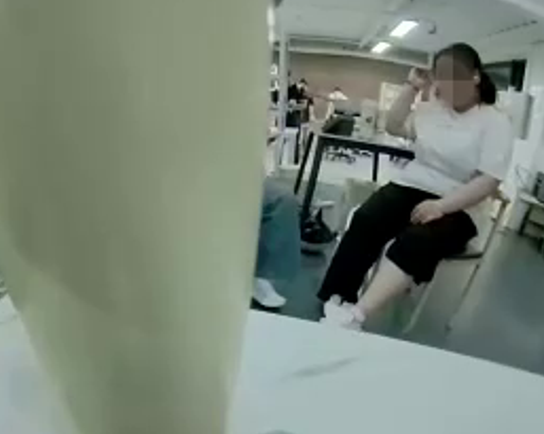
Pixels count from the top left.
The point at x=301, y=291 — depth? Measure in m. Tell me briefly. Close to 1.69 meters.
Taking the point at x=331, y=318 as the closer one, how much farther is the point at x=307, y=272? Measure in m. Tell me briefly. 0.58 meters.
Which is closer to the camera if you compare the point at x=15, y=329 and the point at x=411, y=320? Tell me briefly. The point at x=15, y=329 sits closer.
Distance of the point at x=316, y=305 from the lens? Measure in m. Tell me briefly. Roughly 1.57 meters from the viewpoint.
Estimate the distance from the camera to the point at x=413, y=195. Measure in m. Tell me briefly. Around 1.42 meters.
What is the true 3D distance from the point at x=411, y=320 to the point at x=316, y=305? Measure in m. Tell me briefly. Estimated: 0.47 meters.
